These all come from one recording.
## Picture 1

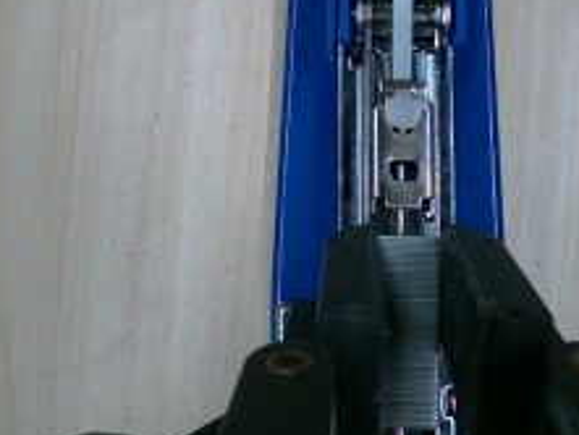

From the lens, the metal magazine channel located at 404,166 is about 9.7 centimetres away.
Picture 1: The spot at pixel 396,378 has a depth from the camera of 9.5 centimetres.
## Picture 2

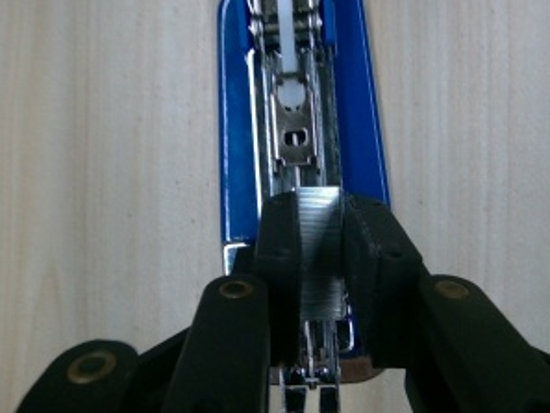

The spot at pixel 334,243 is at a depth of 9.7 centimetres.
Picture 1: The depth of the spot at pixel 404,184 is 9.6 centimetres.
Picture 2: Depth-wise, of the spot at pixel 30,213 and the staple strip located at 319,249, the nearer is the staple strip located at 319,249.
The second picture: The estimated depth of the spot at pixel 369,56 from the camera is 13.0 centimetres.
